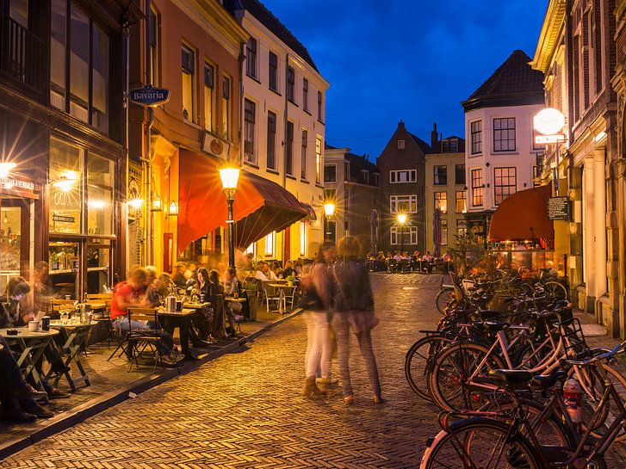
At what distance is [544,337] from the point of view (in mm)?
7543

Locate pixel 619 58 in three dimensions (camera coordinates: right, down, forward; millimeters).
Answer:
(5655, -3256, 13019)

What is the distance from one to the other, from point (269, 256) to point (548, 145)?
11.3 metres

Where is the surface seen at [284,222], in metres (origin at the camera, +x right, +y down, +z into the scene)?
(-0.92, -0.39, 22.74)

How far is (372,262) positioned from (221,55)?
26947 millimetres

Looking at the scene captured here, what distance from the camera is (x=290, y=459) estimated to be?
571cm

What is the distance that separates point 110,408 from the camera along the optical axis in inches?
304

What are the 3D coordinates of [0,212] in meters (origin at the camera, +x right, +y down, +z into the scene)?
(-4.64, -0.33, 10.42)

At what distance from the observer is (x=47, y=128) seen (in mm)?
11606

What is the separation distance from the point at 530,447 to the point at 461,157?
52923 millimetres

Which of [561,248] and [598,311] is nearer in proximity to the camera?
[598,311]

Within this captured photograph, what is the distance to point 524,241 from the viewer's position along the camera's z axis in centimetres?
2782

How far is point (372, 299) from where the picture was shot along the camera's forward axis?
829 centimetres

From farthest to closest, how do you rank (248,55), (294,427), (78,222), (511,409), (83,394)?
1. (248,55)
2. (78,222)
3. (83,394)
4. (294,427)
5. (511,409)

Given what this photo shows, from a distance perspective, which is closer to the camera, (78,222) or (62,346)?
(62,346)

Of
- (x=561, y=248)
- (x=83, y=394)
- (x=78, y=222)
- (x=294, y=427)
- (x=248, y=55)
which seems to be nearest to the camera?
(x=294, y=427)

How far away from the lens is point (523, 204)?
22.7 meters

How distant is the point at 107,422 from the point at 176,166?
12.2 metres

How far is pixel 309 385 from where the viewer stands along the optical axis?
826 cm

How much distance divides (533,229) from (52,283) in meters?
15.4

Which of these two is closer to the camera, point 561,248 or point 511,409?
point 511,409

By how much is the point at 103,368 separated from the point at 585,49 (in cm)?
1369

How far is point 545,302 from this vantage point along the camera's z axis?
966 cm
